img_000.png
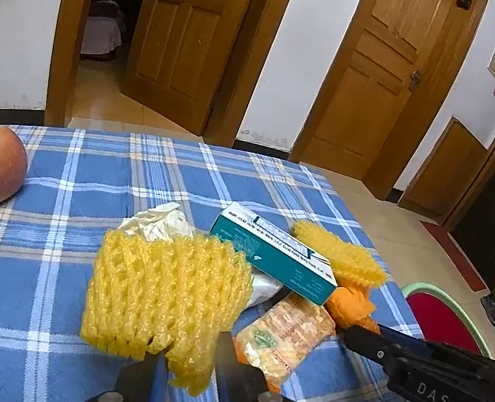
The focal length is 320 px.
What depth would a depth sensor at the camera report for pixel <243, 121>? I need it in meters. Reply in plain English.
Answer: Pixel <243, 121> is at a depth of 1.628 metres.
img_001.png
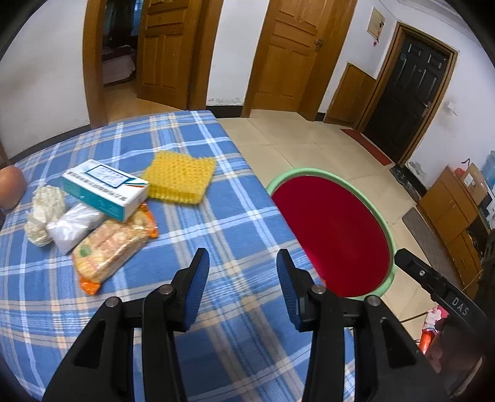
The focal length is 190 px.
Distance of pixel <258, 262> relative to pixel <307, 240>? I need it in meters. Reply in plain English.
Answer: In the real scene, pixel <307, 240> and pixel <258, 262> are separated by 0.306 metres, point to point.
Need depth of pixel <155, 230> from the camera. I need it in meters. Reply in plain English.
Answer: The camera is separated from pixel <155, 230> by 0.163 metres.
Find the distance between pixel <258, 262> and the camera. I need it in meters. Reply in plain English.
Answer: From where the picture was taken, pixel <258, 262> is about 0.174 metres away.
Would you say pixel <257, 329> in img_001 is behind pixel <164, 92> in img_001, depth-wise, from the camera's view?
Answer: No
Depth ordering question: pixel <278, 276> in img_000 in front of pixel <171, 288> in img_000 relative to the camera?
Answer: No
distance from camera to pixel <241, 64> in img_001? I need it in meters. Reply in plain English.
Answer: The distance from the camera to pixel <241, 64> in img_001 is 1.228 metres.
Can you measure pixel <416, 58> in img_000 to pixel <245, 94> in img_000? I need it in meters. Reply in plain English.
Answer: Measured in 3D, the distance from pixel <416, 58> in img_000 to pixel <245, 94> in img_000 is 1.367 metres.
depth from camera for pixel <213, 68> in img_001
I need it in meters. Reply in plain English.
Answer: From the lens, pixel <213, 68> in img_001 is about 1.167 metres away.
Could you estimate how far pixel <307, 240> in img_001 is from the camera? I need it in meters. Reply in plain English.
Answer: The z-distance from the camera to pixel <307, 240> in img_001 is 0.444 metres.
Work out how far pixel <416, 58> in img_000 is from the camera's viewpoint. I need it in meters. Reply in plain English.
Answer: The distance between the camera and pixel <416, 58> in img_000 comes out to 1.860 metres.
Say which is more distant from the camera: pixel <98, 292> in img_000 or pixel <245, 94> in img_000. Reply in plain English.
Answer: Of pixel <98, 292> in img_000 and pixel <245, 94> in img_000, the one sitting further away is pixel <245, 94> in img_000.
